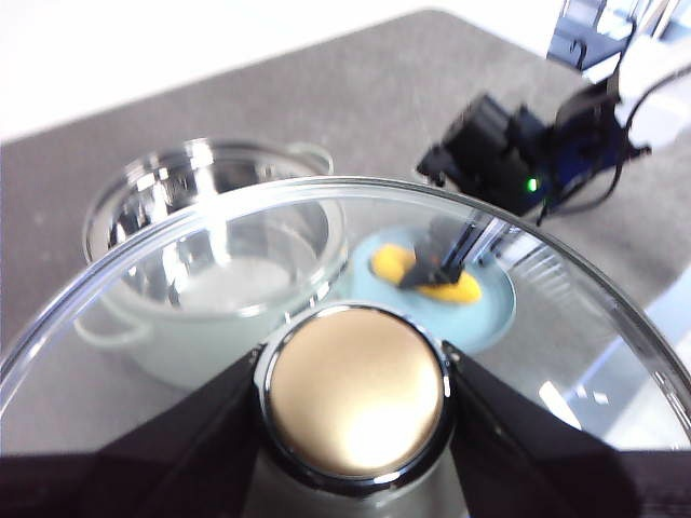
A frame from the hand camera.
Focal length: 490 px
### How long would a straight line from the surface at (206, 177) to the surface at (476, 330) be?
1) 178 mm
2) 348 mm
2)

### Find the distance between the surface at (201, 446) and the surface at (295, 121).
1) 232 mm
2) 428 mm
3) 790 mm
3)

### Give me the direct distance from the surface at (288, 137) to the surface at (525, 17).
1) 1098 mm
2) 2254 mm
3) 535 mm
1)

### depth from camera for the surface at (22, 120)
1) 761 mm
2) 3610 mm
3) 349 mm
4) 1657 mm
1)

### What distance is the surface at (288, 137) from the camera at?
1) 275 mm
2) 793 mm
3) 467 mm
2)

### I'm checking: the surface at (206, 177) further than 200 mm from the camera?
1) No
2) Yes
2)

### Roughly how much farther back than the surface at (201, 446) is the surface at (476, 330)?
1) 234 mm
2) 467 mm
2)

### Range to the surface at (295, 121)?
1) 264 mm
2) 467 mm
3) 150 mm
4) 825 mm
4)

